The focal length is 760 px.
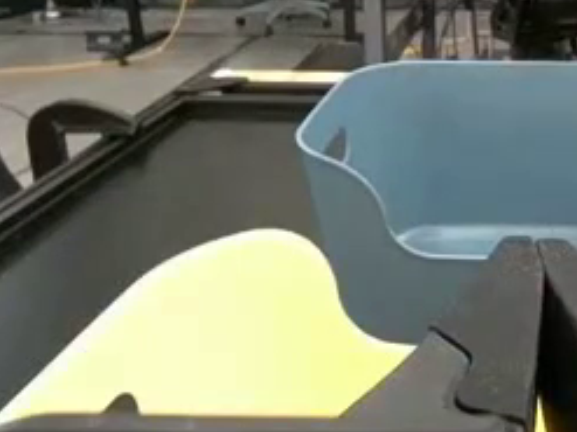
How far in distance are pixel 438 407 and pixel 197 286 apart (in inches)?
8.40

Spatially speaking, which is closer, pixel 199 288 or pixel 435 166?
pixel 199 288

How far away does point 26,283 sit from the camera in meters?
0.577

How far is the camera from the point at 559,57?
0.657 meters

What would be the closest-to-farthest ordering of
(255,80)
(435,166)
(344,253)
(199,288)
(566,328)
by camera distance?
(566,328) → (199,288) → (344,253) → (435,166) → (255,80)

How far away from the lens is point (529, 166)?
528mm

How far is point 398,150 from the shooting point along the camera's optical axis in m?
0.530

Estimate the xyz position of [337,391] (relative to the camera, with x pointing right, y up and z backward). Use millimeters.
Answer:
(19, -64, -289)

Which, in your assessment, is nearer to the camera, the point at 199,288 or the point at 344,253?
the point at 199,288

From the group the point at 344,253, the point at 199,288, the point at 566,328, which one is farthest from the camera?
the point at 344,253

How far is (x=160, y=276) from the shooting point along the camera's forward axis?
0.261 meters

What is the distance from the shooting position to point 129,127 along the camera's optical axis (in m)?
0.813

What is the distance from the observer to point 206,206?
0.674m

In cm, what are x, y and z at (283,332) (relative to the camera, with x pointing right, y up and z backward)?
(0.0, -4.2, -28.8)

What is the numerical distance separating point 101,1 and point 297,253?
4.749 m

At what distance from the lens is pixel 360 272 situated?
1.315 ft

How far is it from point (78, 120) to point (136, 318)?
1.957 ft

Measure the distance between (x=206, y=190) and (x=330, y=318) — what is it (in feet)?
1.422

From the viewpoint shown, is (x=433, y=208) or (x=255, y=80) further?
(x=255, y=80)

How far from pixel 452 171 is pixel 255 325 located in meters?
0.300

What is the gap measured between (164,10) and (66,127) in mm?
4159

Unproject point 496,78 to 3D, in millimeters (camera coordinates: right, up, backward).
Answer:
(144, 96, -508)

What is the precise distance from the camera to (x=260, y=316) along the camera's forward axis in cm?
28.4
